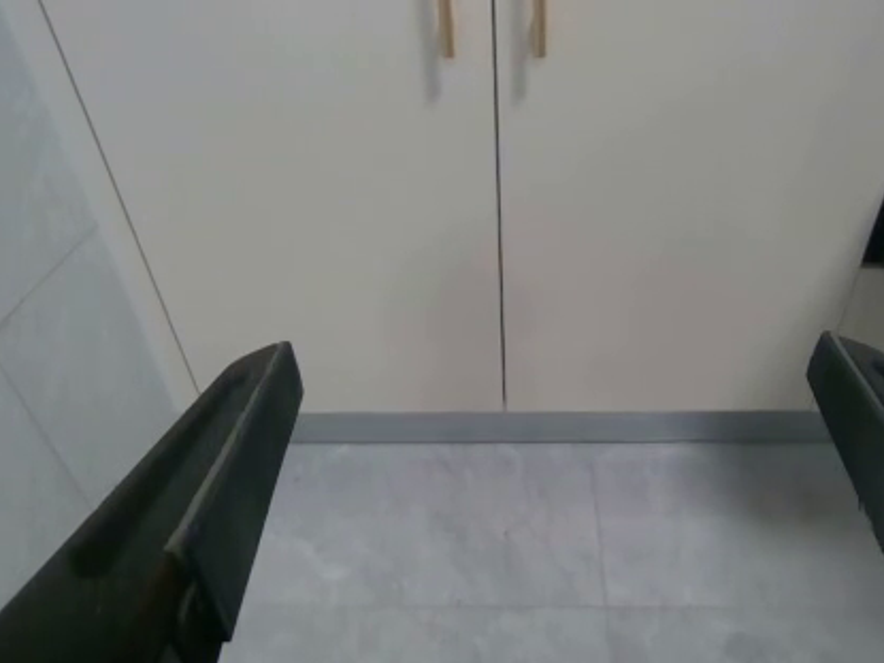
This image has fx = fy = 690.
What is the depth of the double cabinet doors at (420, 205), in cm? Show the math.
Physical size ~ 82.1 cm
Edges: (126, 205), (876, 205)
Size in pixels = 876 - 126 = 750 px
Distance from the camera = focal length * physical size / size in pixels = 690 * 82.1 / 750 = 75.5 cm
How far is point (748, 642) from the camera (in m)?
0.807
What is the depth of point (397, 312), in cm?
84.3
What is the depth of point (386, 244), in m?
0.780
